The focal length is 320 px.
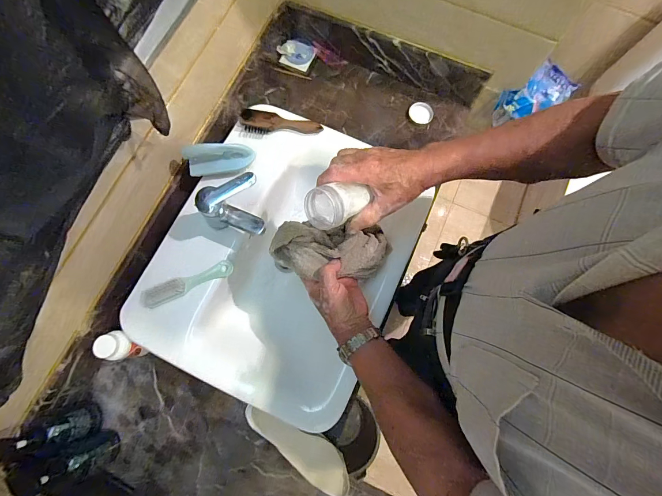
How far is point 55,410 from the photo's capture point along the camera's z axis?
595 mm

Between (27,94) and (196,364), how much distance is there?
0.44 m

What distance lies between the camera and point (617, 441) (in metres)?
0.17

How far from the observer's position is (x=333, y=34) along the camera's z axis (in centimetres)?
77.1

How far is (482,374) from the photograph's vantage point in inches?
10.95

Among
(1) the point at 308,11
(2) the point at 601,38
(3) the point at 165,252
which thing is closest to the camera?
(3) the point at 165,252

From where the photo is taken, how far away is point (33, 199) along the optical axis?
14.91 inches

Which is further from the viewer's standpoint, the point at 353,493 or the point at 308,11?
the point at 353,493

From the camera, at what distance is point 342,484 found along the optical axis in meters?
0.59

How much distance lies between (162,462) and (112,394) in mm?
169

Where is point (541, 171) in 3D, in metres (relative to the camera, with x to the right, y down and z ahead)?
(0.273, -0.100, 0.417)

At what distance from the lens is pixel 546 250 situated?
0.893 ft

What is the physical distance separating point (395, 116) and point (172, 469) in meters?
0.90

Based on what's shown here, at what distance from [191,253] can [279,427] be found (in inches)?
14.80

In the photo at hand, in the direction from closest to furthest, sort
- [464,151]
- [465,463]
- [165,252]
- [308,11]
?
[465,463], [464,151], [165,252], [308,11]

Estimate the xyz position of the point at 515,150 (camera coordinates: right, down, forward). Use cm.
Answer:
(23.0, -12.1, 40.3)

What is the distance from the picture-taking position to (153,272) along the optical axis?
23.37 inches

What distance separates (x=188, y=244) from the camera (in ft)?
2.02

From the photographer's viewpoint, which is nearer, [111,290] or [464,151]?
[464,151]

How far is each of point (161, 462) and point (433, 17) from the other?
40.88 inches

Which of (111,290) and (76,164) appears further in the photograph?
(111,290)

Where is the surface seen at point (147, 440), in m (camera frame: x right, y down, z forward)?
(-0.363, 0.381, 0.638)

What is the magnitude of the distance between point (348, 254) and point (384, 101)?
0.49 meters
